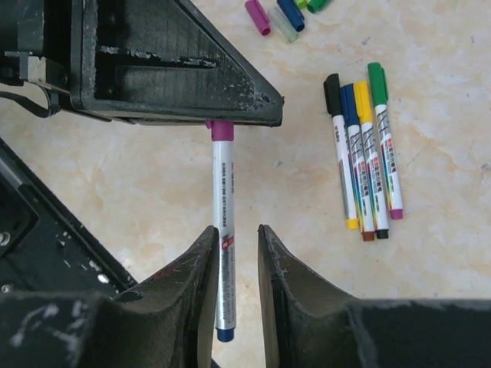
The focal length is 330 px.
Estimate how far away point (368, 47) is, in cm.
31.1
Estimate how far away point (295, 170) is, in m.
0.298
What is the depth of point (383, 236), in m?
0.262
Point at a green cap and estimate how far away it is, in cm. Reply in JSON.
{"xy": [375, 69], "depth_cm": 29.4}
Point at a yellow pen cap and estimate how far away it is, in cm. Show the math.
Pixel: (361, 91)
Edges: (360, 81), (366, 122)
Span in pixels = sqrt((366 - 360)**2 + (122 - 81)**2) = 41 px
Real span ~ 3.8 cm
Distance = focal length * real span / span in pixels = 330 * 3.8 / 41 = 30.6 cm
